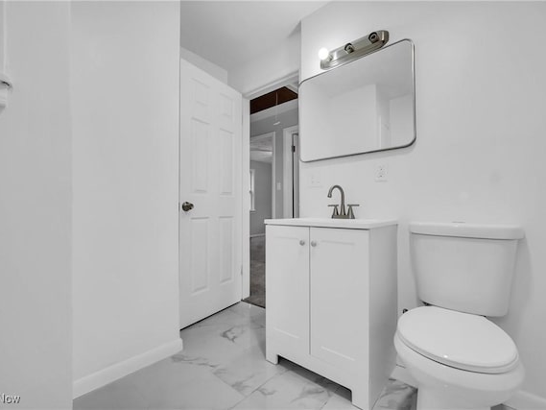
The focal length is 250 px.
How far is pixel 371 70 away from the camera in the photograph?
155 cm

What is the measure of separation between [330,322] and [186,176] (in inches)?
54.1

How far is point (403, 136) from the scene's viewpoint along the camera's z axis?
4.65ft

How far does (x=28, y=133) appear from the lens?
510 mm

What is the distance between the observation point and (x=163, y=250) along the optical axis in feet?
4.97

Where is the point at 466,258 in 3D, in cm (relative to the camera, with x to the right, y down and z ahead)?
(85, 24, 112)

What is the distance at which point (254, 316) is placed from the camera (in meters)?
2.08

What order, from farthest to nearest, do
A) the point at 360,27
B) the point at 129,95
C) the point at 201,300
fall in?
the point at 201,300 > the point at 360,27 > the point at 129,95

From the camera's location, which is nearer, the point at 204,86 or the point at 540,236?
the point at 540,236

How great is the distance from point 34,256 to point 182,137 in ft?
4.87

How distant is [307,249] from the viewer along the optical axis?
129 cm

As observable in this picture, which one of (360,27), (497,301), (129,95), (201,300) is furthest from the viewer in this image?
(201,300)

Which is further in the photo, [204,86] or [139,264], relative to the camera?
[204,86]

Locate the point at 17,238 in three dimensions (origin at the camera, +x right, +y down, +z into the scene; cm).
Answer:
(-49, 7, 49)

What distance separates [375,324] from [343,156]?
997 millimetres

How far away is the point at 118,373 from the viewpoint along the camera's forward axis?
1310 millimetres

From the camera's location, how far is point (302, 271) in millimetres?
1313

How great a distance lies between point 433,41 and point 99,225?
195 cm

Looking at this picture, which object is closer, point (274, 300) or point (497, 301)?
point (497, 301)

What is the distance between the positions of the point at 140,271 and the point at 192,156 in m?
0.90

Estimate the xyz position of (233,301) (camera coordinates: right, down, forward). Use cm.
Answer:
(-36, 87, 230)

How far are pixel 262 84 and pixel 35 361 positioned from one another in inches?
90.5

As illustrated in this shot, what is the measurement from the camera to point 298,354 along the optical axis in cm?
133
